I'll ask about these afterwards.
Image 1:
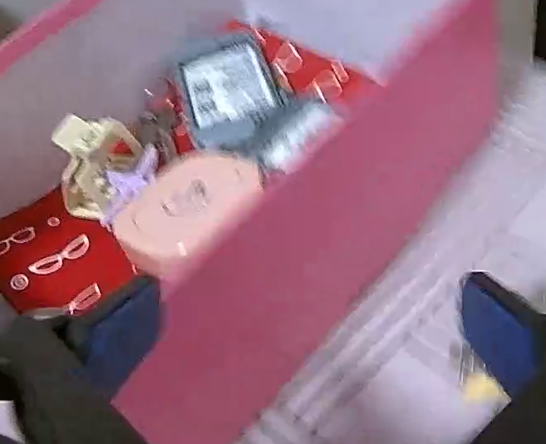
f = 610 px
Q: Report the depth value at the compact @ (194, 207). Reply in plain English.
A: The camera is 0.290 m from the compact @ (194, 207).
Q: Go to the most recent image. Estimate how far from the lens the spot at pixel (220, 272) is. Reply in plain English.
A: 0.196 m from the camera.
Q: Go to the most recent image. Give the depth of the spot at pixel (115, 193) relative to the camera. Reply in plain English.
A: The camera is 0.339 m from the spot at pixel (115, 193).
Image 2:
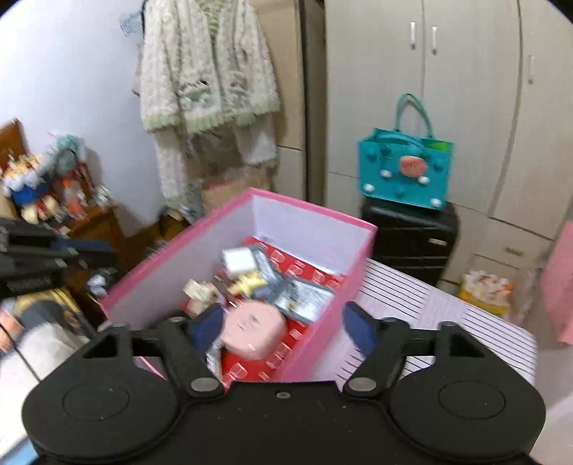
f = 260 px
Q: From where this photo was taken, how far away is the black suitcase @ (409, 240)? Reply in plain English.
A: I'd estimate 0.799 m.
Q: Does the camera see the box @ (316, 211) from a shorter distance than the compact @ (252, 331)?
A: No
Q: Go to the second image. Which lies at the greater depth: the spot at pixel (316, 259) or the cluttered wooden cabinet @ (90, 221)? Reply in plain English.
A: I'd go with the cluttered wooden cabinet @ (90, 221).
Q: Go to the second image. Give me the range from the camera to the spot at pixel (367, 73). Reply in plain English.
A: Around 0.742 m.
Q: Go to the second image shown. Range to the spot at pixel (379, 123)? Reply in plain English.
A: Roughly 0.835 m from the viewpoint.
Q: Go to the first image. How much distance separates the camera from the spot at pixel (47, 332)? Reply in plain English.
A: Around 0.091 m.
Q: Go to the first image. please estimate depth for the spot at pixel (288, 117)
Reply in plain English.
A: 0.338 m or so.
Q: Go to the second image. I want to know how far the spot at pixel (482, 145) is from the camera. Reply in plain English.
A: Approximately 0.670 m.
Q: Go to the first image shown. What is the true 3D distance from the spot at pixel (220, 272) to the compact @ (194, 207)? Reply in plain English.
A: About 0.099 m.
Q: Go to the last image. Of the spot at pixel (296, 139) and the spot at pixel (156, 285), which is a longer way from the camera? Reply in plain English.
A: The spot at pixel (296, 139), it's more distant.
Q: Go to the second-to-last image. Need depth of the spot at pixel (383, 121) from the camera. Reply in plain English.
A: The camera is 0.236 m from the spot at pixel (383, 121).
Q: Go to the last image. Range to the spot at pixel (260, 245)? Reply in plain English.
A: Estimated at 0.425 m.
